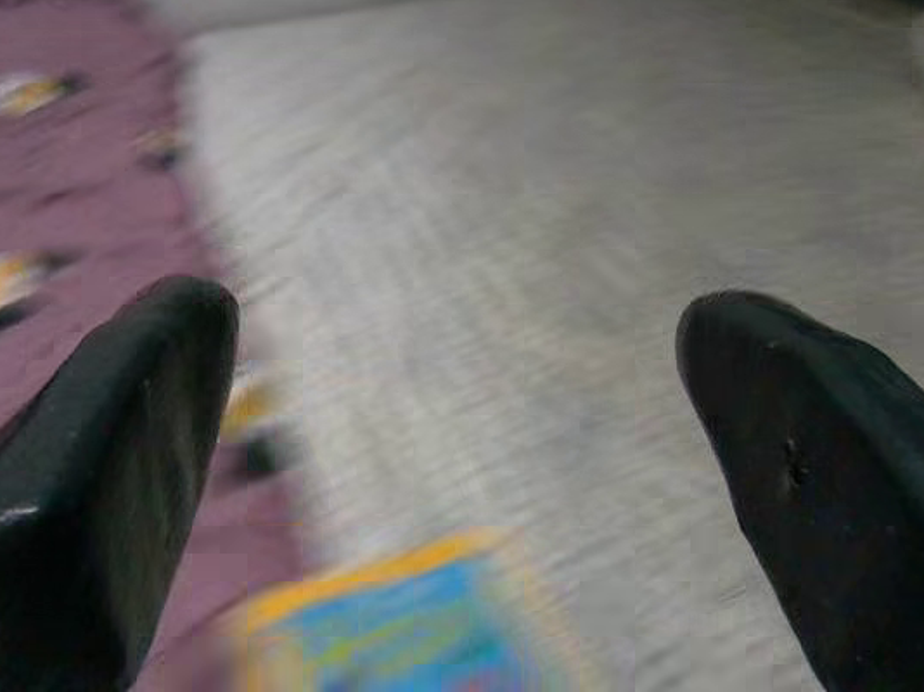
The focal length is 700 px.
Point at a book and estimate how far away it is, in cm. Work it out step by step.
Pixel: (442, 615)
Endpoints: (237, 611), (549, 611)
Span in pixels = 549 - 237 = 312 px
Real span ≈ 18.1 cm
Depth = focal length × real span / span in pixels = 700 × 18.1 / 312 = 40.6 cm
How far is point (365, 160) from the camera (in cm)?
86.3
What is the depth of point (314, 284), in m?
0.675
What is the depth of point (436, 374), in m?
0.571
